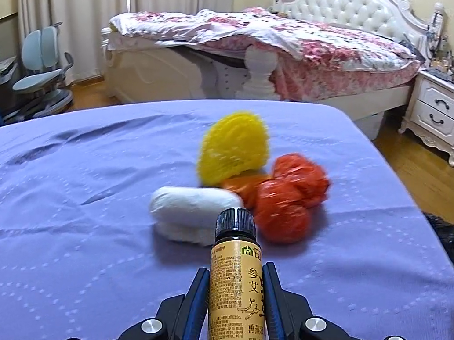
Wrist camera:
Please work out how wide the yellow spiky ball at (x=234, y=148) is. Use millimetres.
65
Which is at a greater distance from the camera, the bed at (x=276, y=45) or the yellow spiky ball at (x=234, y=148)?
bed
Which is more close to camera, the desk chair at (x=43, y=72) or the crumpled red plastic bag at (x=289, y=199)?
crumpled red plastic bag
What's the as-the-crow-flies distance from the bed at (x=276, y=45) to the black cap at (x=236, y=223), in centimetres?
64.2
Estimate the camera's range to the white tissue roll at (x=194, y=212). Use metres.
0.176
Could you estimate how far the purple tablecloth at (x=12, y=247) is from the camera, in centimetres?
17.7
